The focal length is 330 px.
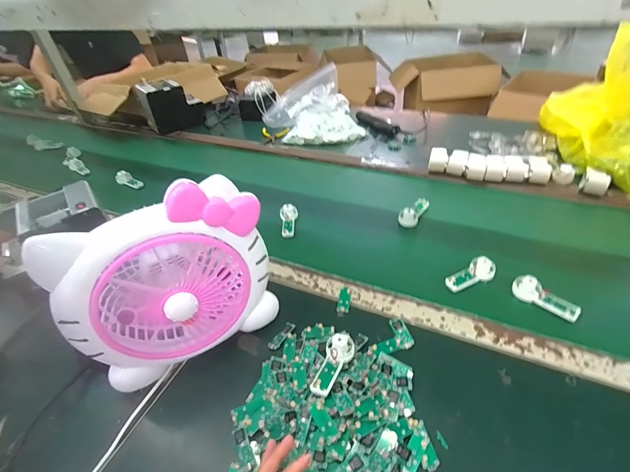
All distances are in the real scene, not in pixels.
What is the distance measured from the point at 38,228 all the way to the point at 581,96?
1.262 metres

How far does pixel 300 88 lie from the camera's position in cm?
109.7

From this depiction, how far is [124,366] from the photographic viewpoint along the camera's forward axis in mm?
450

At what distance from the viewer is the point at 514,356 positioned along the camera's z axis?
476mm

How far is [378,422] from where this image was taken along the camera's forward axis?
40.0 cm

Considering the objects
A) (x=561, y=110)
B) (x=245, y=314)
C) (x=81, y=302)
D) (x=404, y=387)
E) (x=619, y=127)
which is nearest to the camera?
(x=81, y=302)

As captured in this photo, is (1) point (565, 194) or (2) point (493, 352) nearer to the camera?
(2) point (493, 352)

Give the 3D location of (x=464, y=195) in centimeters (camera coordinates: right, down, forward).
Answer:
(37.9, -10.3, 84.6)

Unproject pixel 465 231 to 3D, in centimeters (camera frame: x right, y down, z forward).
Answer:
(31.5, -0.9, 69.8)

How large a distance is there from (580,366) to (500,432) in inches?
6.14

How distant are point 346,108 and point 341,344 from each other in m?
0.845

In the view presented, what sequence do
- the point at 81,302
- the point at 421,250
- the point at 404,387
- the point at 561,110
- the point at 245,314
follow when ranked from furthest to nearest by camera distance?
the point at 561,110
the point at 421,250
the point at 245,314
the point at 404,387
the point at 81,302

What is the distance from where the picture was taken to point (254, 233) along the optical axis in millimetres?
456

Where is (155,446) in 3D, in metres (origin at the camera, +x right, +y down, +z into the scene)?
(-0.204, 0.270, 0.428)

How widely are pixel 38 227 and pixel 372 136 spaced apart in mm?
879

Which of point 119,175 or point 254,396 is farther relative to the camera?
point 119,175

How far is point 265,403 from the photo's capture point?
1.439 ft

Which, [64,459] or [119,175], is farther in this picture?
[119,175]

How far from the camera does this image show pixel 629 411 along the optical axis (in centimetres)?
40.6

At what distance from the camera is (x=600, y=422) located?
0.399 meters

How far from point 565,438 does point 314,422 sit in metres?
0.294

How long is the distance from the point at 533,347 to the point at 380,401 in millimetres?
245

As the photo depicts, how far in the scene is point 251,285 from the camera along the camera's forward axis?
475 mm
